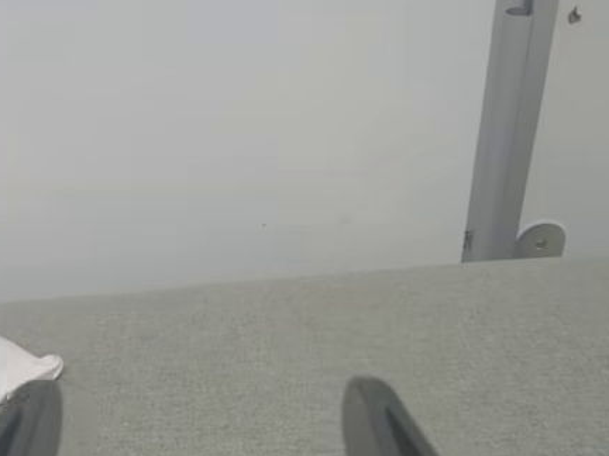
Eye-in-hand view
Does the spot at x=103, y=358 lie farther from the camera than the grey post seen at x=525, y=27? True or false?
false

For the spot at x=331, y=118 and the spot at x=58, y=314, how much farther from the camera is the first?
6.1 inches

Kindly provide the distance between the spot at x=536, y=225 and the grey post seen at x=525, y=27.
7.4 inches

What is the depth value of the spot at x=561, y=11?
23.6 inches

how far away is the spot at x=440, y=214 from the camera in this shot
23.8 inches

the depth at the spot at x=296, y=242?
23.5 inches

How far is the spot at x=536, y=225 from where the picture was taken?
27.3 inches

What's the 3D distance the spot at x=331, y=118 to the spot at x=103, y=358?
11.0 inches

